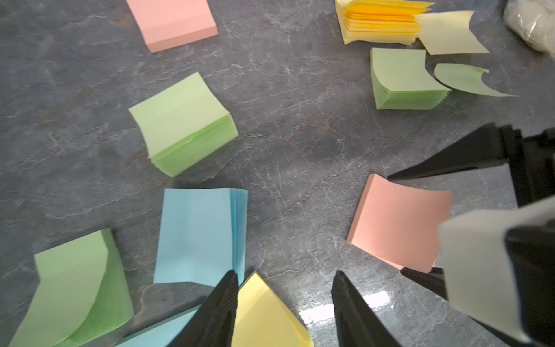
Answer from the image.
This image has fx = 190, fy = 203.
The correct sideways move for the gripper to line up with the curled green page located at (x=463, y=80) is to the right.
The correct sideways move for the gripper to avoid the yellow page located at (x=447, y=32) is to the left.
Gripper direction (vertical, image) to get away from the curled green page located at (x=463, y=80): down.
